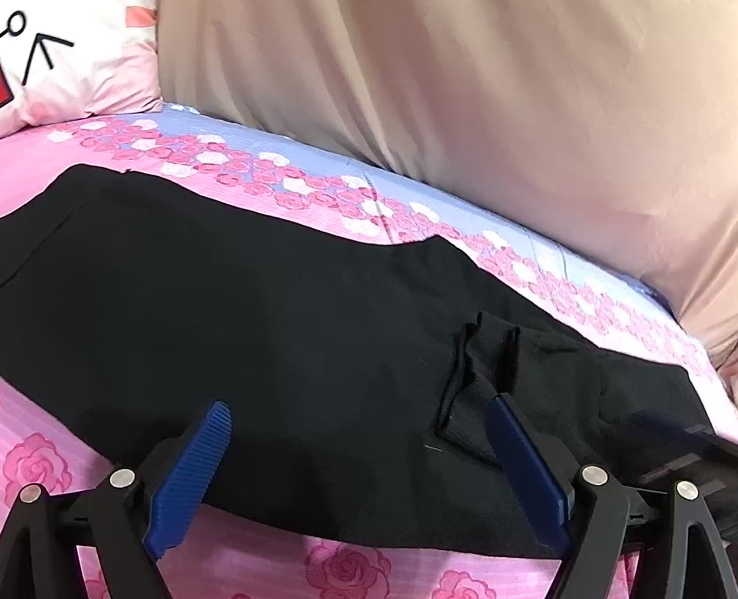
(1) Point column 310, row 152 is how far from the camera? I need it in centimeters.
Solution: 46.2 cm
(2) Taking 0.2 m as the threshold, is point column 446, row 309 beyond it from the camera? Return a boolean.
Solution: true
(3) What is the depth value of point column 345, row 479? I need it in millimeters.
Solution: 149 mm
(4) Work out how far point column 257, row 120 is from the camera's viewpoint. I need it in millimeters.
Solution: 481 mm
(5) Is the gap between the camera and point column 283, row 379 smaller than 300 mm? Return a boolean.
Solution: true
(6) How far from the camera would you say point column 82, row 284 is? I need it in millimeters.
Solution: 152 mm
